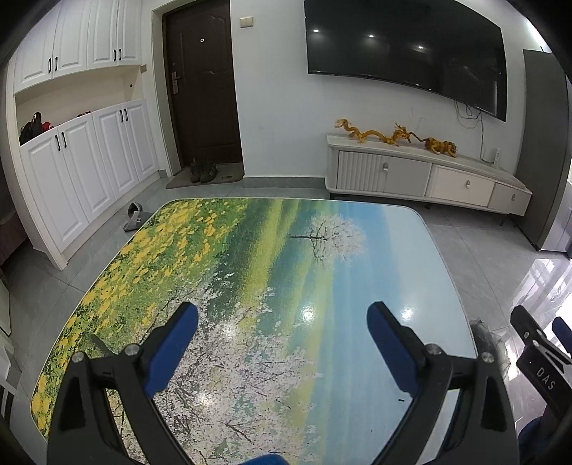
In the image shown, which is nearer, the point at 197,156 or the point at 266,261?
the point at 266,261

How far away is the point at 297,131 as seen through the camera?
1.320m

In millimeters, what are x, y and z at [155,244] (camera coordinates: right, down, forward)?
(-237, 6, 360)

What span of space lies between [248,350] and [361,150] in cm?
112.6

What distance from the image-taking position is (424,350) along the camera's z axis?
6.2 cm

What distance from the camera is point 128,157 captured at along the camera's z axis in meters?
1.551

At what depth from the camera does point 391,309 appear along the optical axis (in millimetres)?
231

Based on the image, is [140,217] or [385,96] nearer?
[385,96]

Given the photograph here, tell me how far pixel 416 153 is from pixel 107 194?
2.272 m

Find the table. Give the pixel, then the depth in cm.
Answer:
[250, 268], 30.1 cm

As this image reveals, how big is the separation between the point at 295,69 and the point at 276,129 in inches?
17.40

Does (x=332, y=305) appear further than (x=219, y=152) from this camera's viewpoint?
No

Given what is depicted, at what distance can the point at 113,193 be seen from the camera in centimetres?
144.6

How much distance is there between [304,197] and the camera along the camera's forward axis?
1438mm

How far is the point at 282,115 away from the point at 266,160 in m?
0.349

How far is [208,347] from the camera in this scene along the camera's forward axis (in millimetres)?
207

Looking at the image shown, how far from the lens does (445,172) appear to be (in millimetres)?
1012

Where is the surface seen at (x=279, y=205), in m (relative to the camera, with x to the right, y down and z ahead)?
(-0.008, -0.071, 0.433)

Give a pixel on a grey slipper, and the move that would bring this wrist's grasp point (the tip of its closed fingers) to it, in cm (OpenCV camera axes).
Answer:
(134,216), offset (-102.6, -20.3, 113.2)
